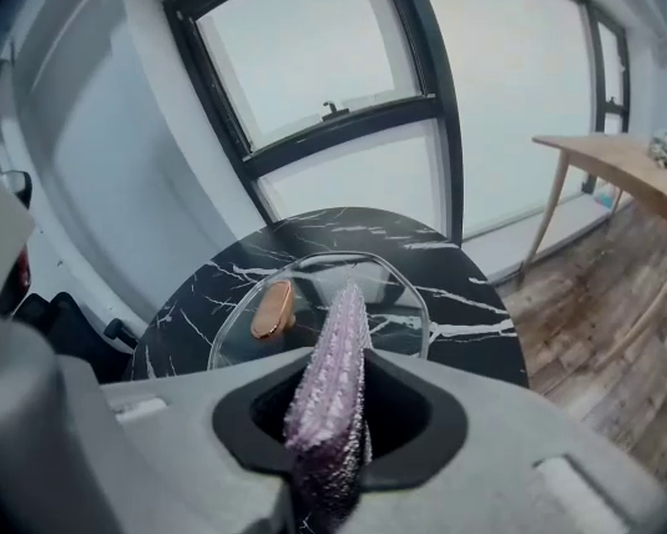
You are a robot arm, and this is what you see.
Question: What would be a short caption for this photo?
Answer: Gripper above a round table

Question: Find the depth of the spot at (267, 323).
Answer: 18.0 cm.

Question: If I drew a straight line from the purple scrubber at (334, 359) to the spot at (267, 323), how long would it be?
Answer: 12.4 cm.

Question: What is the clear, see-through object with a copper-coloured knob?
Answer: A glass lid

Question: Is the purple scrubber at (334, 359) more than 4.3 cm from where the picture was taken? Reply YES or NO.
Answer: YES.

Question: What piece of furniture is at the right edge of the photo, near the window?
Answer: A wooden table

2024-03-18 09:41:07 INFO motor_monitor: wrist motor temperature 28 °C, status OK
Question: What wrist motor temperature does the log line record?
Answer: 28 °C

Question: If I drew a straight line from the spot at (187, 310) to the spot at (510, 222), how long would it be?
Answer: 176.6 cm.

